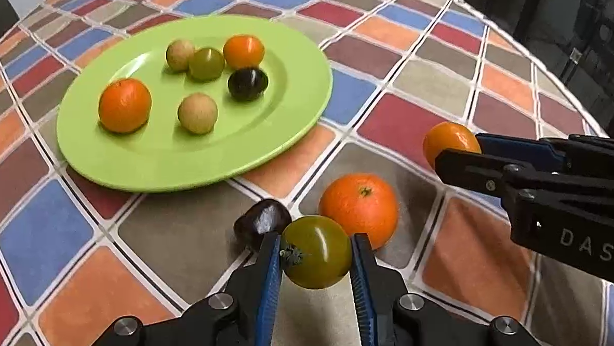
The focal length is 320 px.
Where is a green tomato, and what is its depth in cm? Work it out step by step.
Position in the image: (314, 252)
Endpoints: (315, 215), (315, 288)
Size in the image = 288 - 215 = 73 px
Actual size ≈ 2.6 cm
Depth = focal length · actual size / size in the image = 320 · 2.6 / 73 = 11.4 cm
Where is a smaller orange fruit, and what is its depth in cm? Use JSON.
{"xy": [447, 135], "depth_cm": 17.1}
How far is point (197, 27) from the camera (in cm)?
28.7
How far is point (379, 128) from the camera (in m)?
0.230
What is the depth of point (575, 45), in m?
0.925
